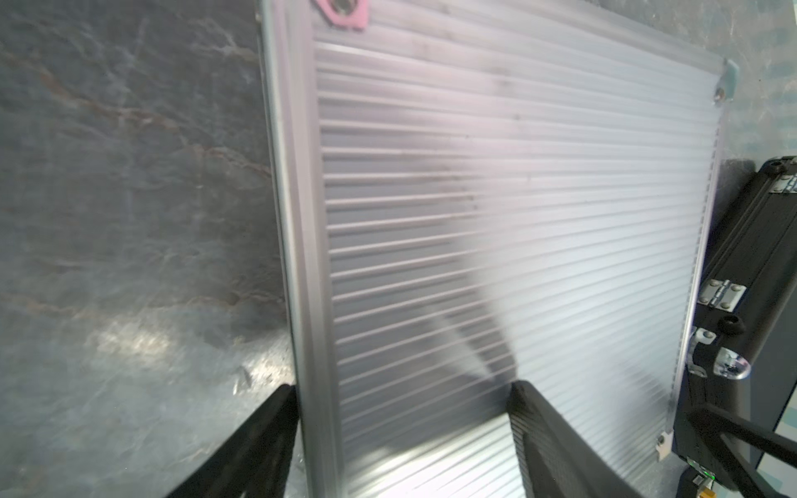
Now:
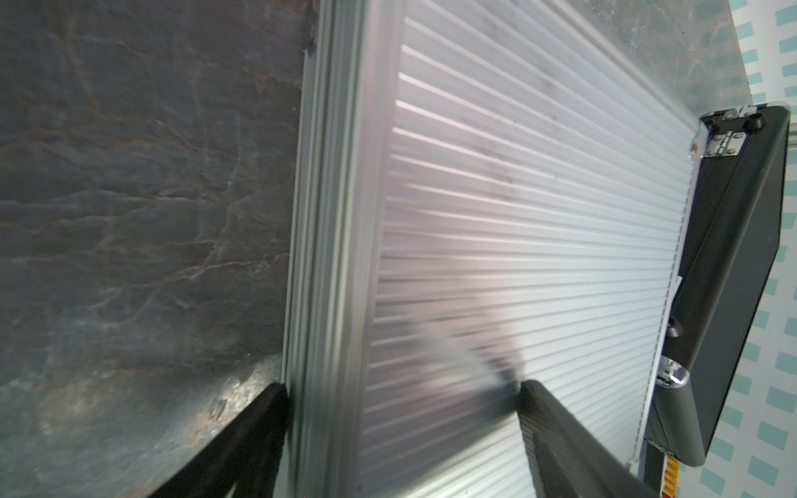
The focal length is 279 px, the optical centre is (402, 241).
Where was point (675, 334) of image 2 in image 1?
[738, 330]
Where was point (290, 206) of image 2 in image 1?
hidden
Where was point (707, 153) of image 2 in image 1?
[774, 189]
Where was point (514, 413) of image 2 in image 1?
moved
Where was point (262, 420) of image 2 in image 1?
on the gripper
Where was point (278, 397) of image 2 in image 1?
on the gripper
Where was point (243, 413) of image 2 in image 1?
on the gripper
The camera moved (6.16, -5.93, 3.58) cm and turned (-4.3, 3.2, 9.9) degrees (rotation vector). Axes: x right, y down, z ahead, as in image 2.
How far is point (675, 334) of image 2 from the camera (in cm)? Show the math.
In image 1: (738, 330)
Lens distortion: small
Corrected for the turn = (738, 330) rotated by (4.3, -3.2, -9.9) degrees = (706, 250)
Shift in y = 250 - 334 = -84 px
Pixels from centre = 250 - 241 = 9 px
Depth = (focal length * move down - pixels from centre * move ahead) / shift = (279 * (-5.93) - 9 * 3.58) / (-84) = (-1654.47 - 32.22) / (-84) = -1686.69 / (-84) = 20.1 cm
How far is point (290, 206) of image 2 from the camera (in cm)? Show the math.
In image 1: hidden, so can't triangulate
Depth by eye: about 10.6 cm
